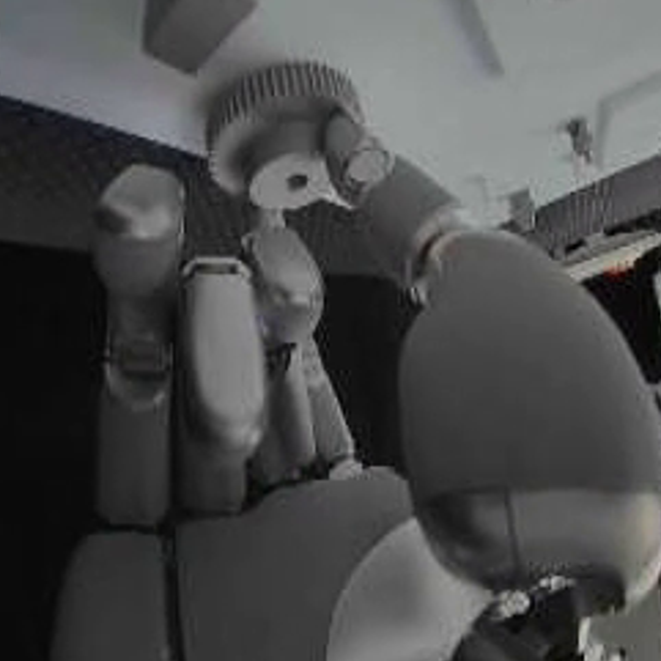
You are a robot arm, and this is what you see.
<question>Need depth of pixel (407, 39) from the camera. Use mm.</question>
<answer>102 mm</answer>
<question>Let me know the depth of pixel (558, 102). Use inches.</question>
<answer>5.8 in</answer>
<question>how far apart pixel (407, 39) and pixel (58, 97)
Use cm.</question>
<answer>11.6 cm</answer>
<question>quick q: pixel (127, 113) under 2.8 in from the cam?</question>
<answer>no</answer>
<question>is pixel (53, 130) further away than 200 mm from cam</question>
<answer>no</answer>
